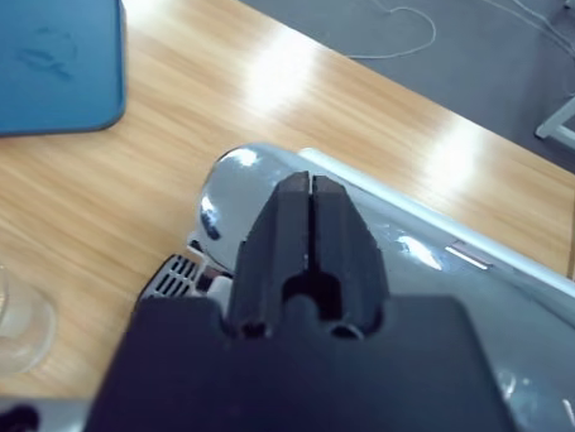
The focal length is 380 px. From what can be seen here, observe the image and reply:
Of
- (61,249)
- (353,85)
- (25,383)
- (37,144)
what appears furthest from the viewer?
(353,85)

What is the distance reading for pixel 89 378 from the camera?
0.902 ft

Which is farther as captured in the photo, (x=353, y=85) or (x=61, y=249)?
(x=353, y=85)

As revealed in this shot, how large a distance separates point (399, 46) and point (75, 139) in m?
1.660

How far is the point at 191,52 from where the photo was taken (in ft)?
1.438

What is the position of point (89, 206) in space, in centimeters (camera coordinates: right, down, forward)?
(-17.3, -0.8, 33.3)

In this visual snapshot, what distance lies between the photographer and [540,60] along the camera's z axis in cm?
184.3

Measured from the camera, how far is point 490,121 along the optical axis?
1563 mm

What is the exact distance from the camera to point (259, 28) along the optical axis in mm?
479

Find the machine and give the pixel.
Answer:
(252,185)

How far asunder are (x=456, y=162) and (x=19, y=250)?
0.441 meters

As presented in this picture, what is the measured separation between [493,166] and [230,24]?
36.7 cm

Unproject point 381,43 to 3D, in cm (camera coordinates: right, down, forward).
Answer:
(42.3, -78.1, 167.0)

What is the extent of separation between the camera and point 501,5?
2.008m

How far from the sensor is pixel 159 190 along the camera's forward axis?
0.352 m

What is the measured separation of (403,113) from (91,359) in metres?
0.408

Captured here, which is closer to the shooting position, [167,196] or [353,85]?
[167,196]

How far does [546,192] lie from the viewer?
43.3 cm
